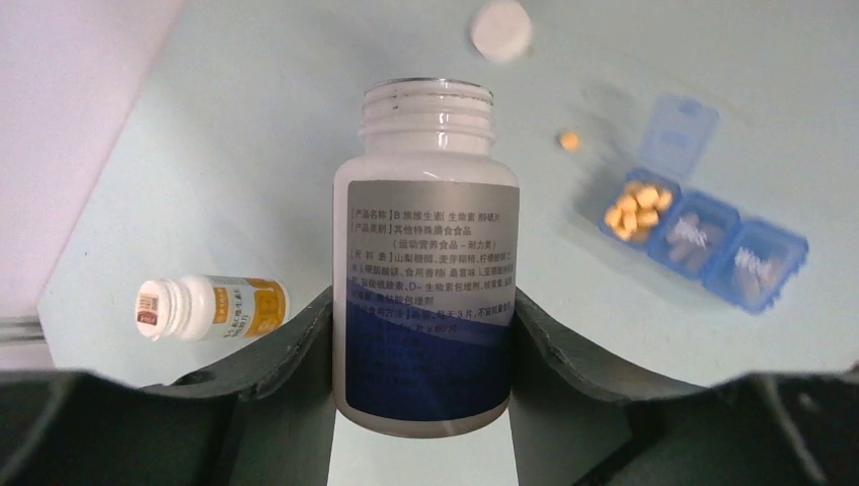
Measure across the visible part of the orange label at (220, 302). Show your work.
True size ≈ 2.6 cm
Endpoints: (220, 323), (221, 288)
Apparent size = √((221 - 220)² + (323 - 288)²) = 35 px
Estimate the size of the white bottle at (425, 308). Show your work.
True size ≈ 8.5 cm
Endpoints: (425, 78), (425, 436)
Apparent size = 436 - 78 = 358 px
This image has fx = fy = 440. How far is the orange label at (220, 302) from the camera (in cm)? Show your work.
Depth = focal length · true size / apparent size = 440 · 2.6 / 35 = 32.7 cm
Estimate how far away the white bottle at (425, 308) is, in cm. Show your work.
Depth = focal length · true size / apparent size = 440 · 8.5 / 358 = 10.4 cm
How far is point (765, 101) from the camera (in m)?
0.222
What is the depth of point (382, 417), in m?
0.104
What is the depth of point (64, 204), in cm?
60.3
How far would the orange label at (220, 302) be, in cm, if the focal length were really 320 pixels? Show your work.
Depth = focal length · true size / apparent size = 320 · 2.6 / 35 = 23.8 cm
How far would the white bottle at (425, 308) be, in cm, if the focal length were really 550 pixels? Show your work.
Depth = focal length · true size / apparent size = 550 · 8.5 / 358 = 13.1 cm
